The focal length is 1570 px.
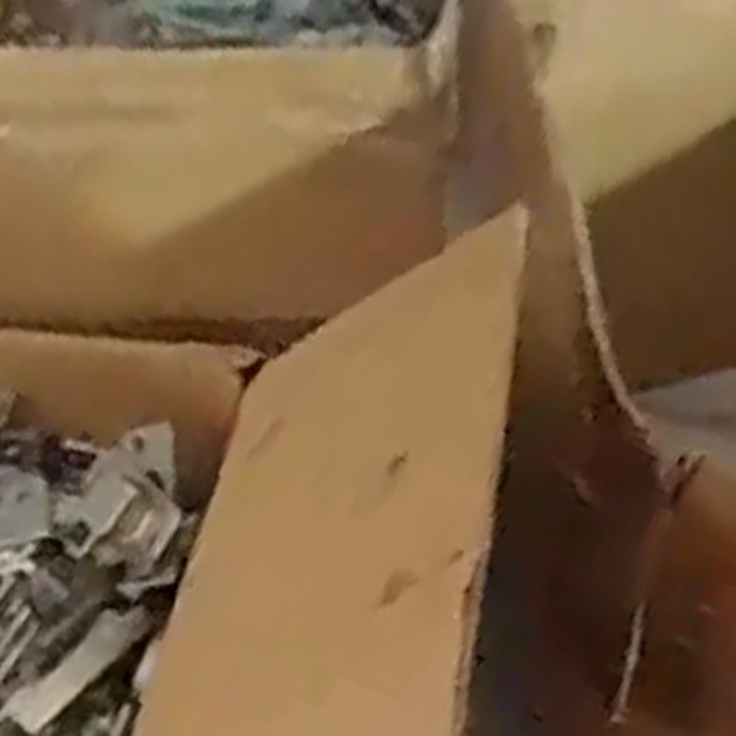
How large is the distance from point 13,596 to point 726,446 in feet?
1.240

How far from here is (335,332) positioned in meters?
0.538

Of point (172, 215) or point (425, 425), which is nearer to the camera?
point (425, 425)

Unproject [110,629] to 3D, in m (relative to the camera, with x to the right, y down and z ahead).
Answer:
(-0.089, 0.091, 0.543)

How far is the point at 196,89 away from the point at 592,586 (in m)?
0.295

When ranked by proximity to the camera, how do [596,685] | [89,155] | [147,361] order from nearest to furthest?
[596,685] → [147,361] → [89,155]

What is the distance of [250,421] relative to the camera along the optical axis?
55.3 cm

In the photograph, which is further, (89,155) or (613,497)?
(89,155)

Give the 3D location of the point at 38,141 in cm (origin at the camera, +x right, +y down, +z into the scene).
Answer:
(-14.5, -9.9, 70.9)

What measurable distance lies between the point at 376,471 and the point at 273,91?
0.255 metres

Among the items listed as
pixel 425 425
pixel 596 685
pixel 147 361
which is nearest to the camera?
pixel 425 425

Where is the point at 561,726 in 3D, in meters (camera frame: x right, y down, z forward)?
(0.068, 0.125, 0.538)

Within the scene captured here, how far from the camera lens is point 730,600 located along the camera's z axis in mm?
491

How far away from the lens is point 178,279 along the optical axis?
760 millimetres

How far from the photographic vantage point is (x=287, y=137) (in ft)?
2.270

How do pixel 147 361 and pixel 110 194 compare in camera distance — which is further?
pixel 110 194

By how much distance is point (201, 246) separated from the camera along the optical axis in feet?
2.446

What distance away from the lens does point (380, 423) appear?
47.8 cm

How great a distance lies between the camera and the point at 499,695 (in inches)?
21.18

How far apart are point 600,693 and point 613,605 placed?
3.9cm

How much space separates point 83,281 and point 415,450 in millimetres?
341

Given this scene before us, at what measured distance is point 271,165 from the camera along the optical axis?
0.706 metres

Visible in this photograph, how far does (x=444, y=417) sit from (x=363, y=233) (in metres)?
0.285
